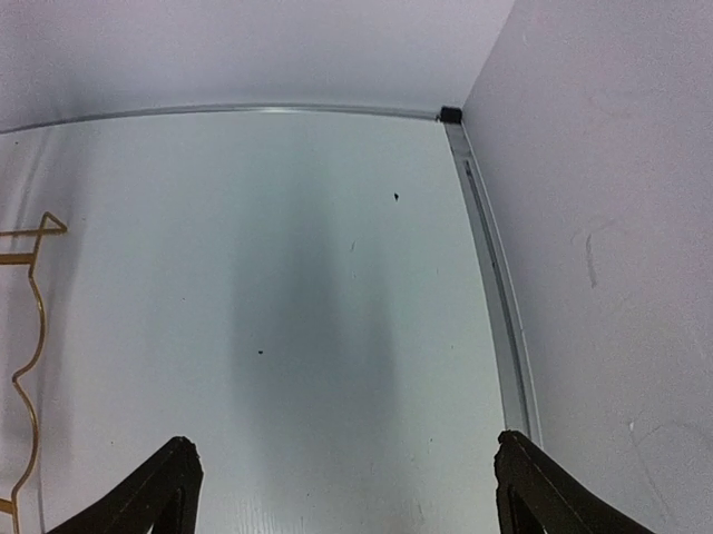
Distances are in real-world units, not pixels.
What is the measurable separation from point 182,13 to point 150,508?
1.499 feet

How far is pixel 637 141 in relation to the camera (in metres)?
0.224

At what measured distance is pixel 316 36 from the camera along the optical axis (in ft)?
1.289

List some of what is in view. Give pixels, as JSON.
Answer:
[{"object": "wine glass rack", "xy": [41, 317]}]

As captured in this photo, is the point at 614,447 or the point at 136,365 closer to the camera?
the point at 614,447

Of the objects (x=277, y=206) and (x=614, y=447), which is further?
(x=277, y=206)

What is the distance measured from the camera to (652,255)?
221 millimetres

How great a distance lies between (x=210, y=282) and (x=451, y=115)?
15.82 inches

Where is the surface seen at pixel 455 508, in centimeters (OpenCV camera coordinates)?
(9.5, 21.6, 28.7)

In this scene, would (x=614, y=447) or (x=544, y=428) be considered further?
(x=544, y=428)

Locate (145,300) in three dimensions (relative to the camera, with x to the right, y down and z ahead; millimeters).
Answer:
(-193, 32, 328)

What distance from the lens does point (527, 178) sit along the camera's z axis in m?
0.376

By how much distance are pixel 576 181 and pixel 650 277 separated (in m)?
0.117

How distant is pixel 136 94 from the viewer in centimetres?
42.5

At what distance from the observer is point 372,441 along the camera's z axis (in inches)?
12.06

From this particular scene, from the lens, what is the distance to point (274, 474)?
0.928 feet

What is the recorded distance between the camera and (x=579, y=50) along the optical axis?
267mm

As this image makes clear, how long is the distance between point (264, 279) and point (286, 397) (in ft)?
0.367
